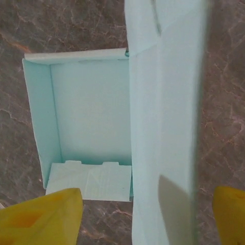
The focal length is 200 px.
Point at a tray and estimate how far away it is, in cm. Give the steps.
Location: (82, 112)
Endpoints: (32, 127), (129, 124)
Apparent size = sqrt((129 - 32)^2 + (127 - 124)^2) = 97 px
Actual size: about 10.5 cm
Depth = focal length * actual size / apparent size = 200 * 10.5 / 97 = 21.6 cm
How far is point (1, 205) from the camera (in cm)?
29.0
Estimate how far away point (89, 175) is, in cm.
22.8
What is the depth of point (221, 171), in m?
0.24
